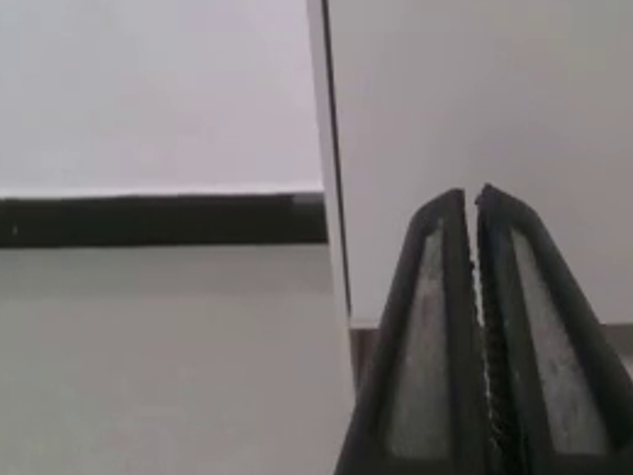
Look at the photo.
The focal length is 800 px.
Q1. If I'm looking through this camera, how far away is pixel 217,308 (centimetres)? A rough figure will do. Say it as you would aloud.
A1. Seventy-four centimetres

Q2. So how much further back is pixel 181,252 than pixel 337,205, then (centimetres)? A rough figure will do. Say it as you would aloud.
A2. Thirty centimetres

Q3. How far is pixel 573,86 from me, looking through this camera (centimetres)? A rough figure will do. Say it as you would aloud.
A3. Forty-four centimetres

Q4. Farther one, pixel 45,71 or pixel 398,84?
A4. Pixel 45,71

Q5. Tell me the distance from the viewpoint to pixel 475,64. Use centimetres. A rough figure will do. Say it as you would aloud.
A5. Forty-three centimetres

